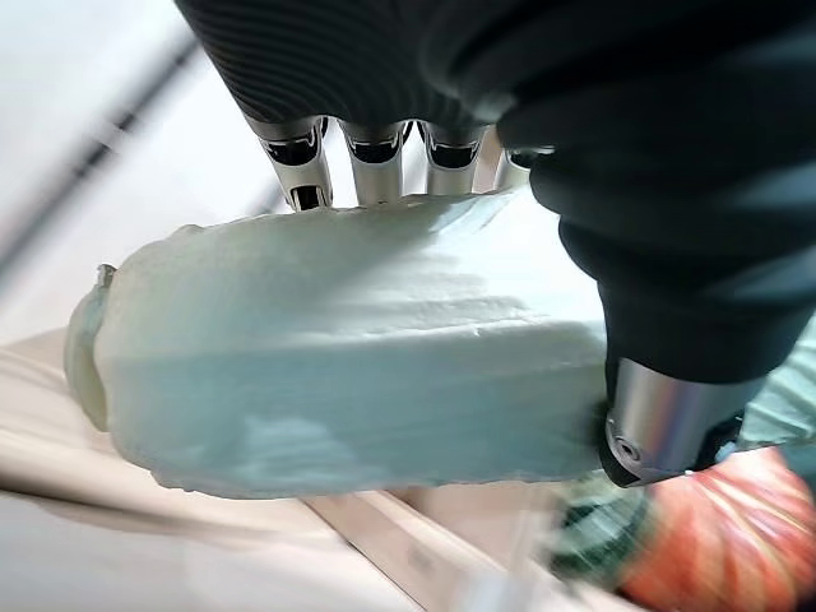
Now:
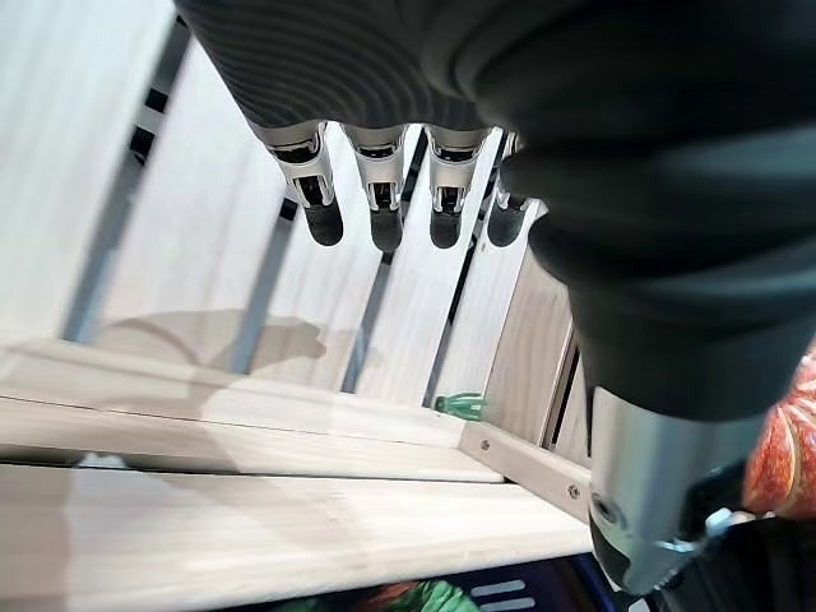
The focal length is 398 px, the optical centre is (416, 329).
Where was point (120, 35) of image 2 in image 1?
out of view
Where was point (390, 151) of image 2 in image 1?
on the gripper
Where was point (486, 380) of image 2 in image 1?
hidden
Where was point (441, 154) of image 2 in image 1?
on the gripper
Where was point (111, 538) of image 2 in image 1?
out of view
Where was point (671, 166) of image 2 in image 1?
on the gripper
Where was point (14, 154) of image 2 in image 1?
out of view
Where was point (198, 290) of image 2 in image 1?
out of view
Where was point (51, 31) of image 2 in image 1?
out of view
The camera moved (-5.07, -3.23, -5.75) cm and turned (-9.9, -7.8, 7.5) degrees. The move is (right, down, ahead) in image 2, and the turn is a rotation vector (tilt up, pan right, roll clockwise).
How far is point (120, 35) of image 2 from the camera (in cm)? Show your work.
Match in image 1: out of view, so can't triangulate
Depth by eye ~ 17.6 cm
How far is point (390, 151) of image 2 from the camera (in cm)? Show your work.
Match in image 1: it moves with the camera, so can't triangulate
Depth by eye ~ 14.1 cm
